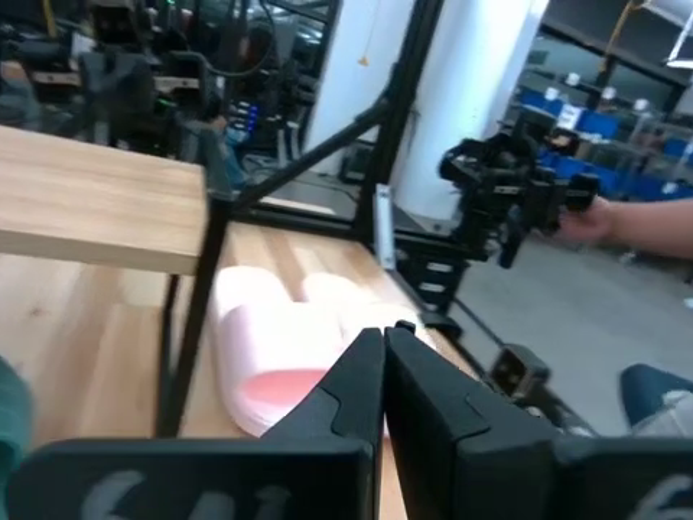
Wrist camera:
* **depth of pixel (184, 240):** 242 millimetres
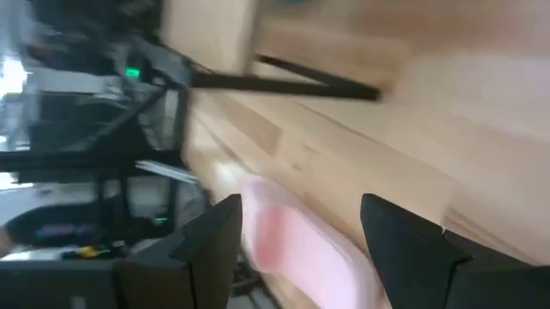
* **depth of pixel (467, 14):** 197 millimetres
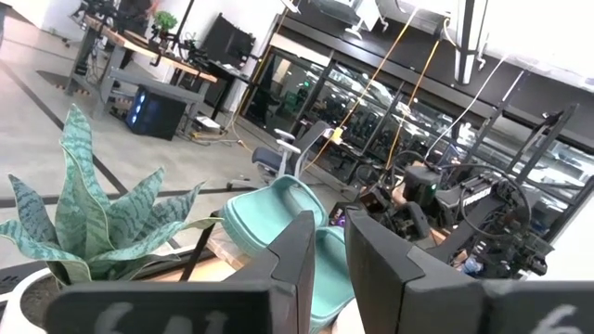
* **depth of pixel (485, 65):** 4445 millimetres
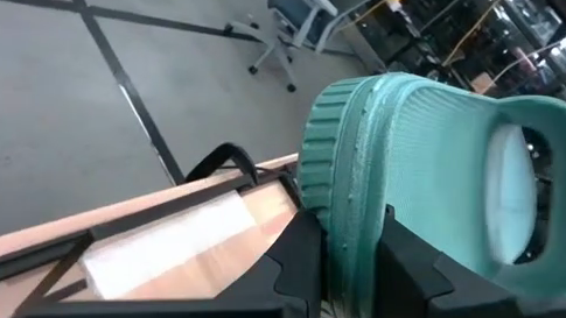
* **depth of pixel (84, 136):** 1572 millimetres
